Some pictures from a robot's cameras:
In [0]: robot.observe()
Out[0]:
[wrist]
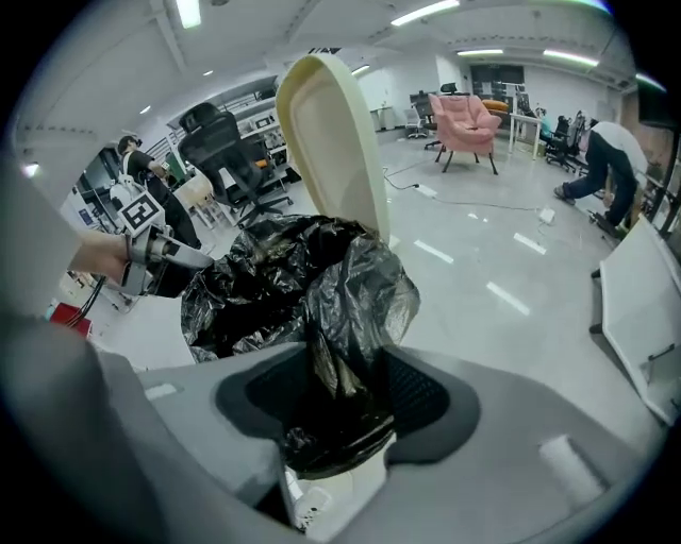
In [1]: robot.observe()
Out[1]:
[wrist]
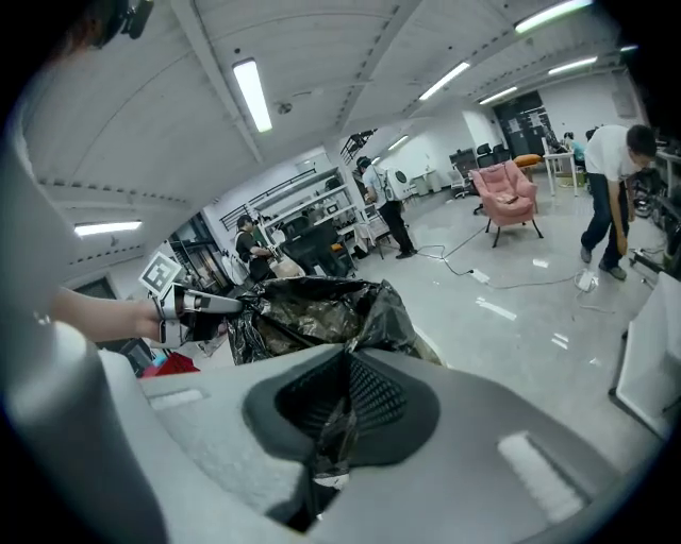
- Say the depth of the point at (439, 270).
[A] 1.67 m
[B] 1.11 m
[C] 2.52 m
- [A] 1.67 m
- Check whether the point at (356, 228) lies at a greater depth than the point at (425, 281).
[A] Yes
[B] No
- [A] Yes
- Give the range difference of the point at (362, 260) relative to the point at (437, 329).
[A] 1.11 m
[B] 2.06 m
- [B] 2.06 m
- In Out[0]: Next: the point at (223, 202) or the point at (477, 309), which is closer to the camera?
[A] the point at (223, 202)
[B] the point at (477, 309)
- [B] the point at (477, 309)
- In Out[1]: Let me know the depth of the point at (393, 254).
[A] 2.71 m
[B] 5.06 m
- [A] 2.71 m
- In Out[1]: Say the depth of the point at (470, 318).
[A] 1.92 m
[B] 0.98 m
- [B] 0.98 m
